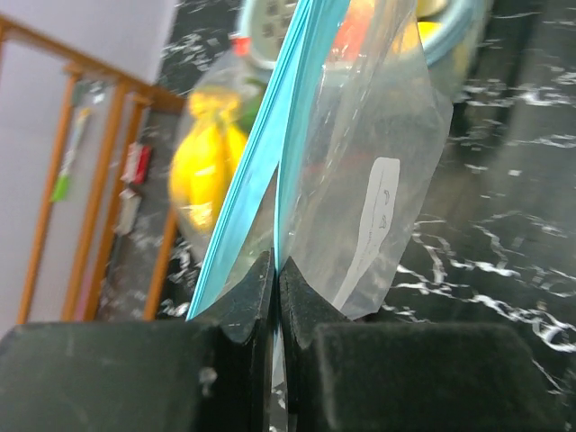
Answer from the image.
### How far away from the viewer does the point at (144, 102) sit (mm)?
630 mm

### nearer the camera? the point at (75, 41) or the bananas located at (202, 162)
The bananas located at (202, 162)

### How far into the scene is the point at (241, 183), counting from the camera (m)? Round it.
0.13 m

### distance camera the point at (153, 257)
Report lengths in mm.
621 mm

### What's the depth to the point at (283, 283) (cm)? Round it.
11 cm

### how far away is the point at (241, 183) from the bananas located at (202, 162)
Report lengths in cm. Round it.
24 cm

